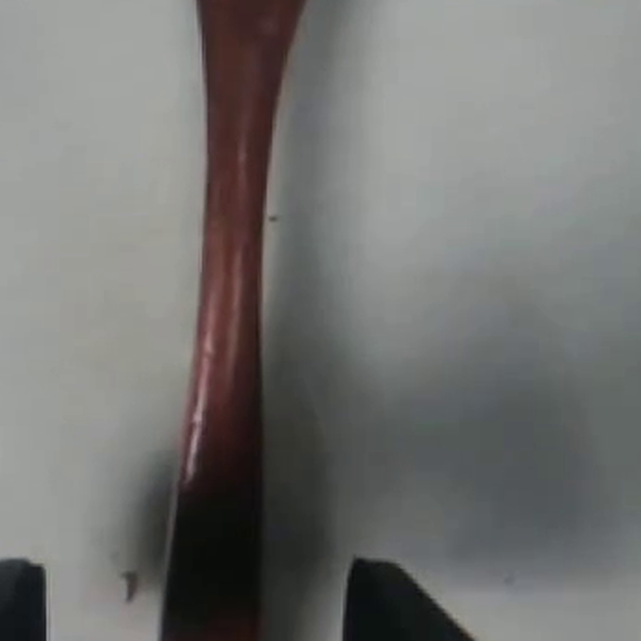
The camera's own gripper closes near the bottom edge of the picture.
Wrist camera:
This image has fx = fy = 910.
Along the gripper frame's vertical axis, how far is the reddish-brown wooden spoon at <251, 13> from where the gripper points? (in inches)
up by 3.0 inches
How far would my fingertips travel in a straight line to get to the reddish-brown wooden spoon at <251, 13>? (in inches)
3.1 inches
